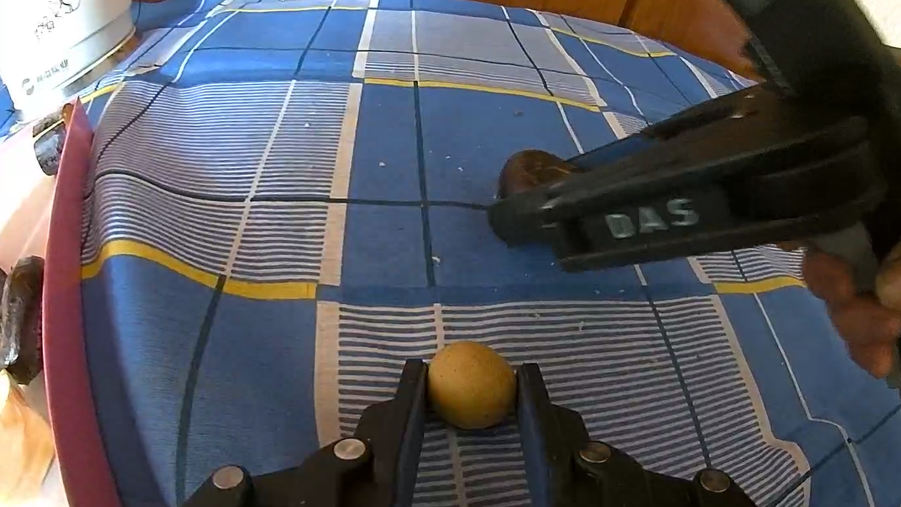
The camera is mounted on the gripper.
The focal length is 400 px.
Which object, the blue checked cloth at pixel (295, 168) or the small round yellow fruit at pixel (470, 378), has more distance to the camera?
the blue checked cloth
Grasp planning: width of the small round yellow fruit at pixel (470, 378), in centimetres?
2.4 cm
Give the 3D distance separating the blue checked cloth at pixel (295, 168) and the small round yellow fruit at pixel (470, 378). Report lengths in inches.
5.0 in
